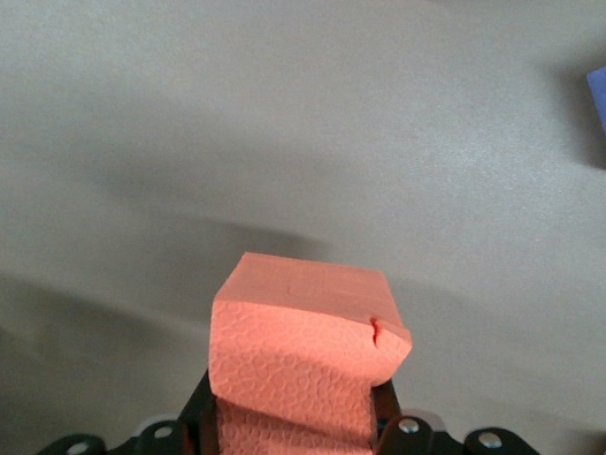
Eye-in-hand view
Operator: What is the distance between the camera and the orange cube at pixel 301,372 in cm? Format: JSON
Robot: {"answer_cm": 13.1}
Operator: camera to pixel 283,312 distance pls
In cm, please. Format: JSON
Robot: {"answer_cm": 12.8}
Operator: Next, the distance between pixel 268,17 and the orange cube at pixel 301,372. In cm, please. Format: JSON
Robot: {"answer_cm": 19.3}
